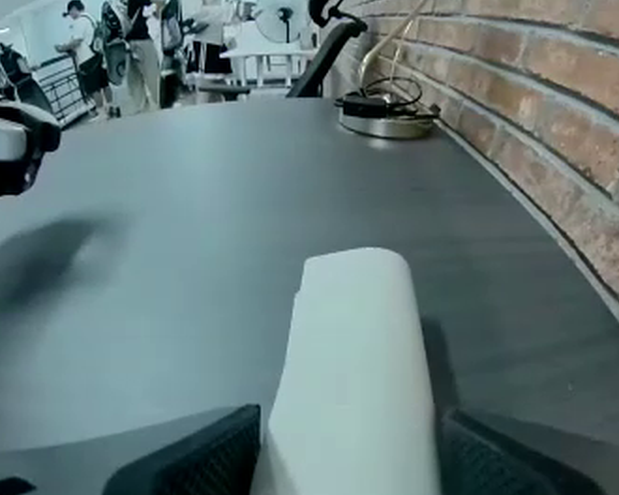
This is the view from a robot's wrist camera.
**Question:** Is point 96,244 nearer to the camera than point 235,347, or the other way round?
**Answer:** point 235,347

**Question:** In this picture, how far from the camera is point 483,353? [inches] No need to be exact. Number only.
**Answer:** 5

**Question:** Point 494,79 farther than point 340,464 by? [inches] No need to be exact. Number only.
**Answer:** 9

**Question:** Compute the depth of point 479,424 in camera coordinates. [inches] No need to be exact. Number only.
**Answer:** 2

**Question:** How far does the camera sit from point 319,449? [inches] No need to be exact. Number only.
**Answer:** 3

